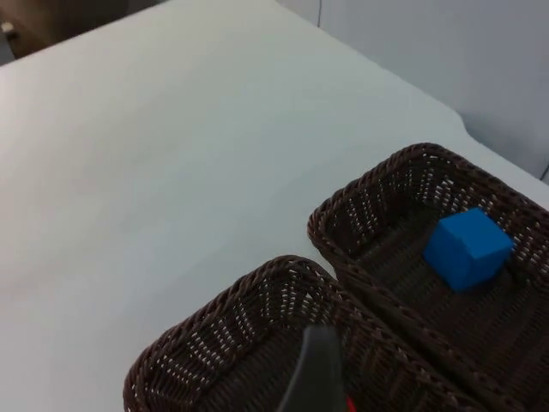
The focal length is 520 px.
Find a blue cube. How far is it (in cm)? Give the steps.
Location: (467, 249)
Endpoints: (440, 275), (493, 221)
Size in pixels = sqrt((493 - 440)**2 + (275 - 221)**2) = 76 px
Physical size ~ 6.8 cm
Distance = focal length * physical size / size in pixels = 520 * 6.8 / 76 = 46.5 cm
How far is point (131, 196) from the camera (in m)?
0.589
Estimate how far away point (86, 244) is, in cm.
54.5
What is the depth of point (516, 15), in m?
0.570
